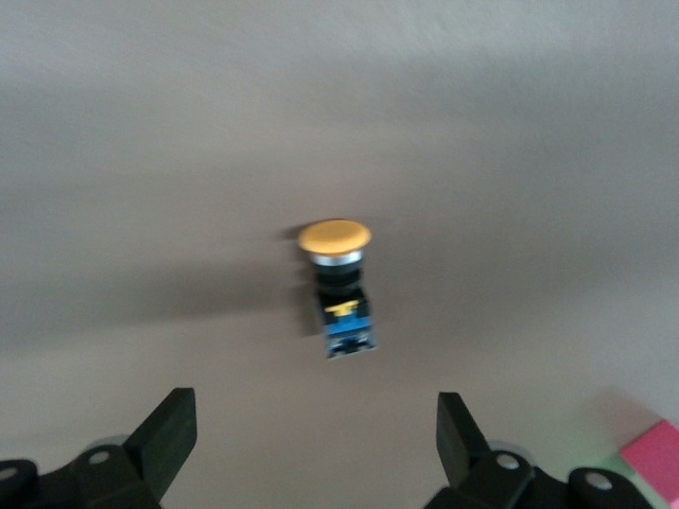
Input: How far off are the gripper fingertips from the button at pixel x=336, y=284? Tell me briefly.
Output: The distance from the fingertips to the button at pixel x=336, y=284 is 3.4 inches.
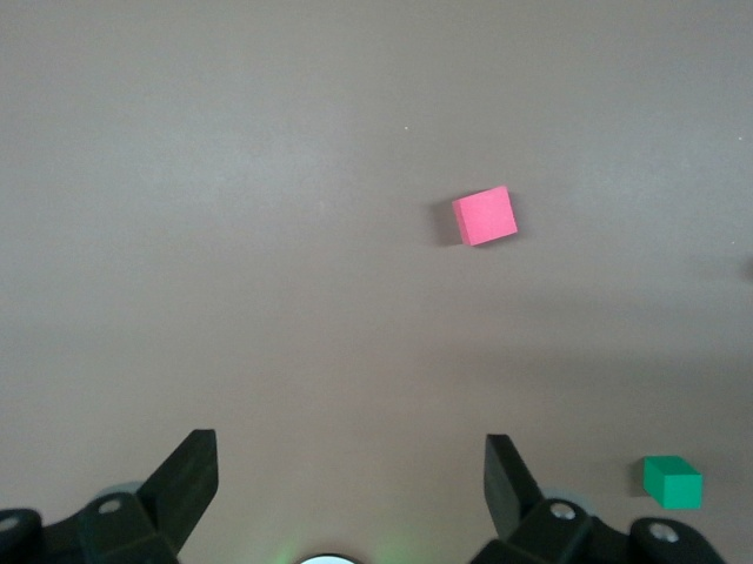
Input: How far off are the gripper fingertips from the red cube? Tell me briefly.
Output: The distance from the fingertips to the red cube is 17.3 inches.
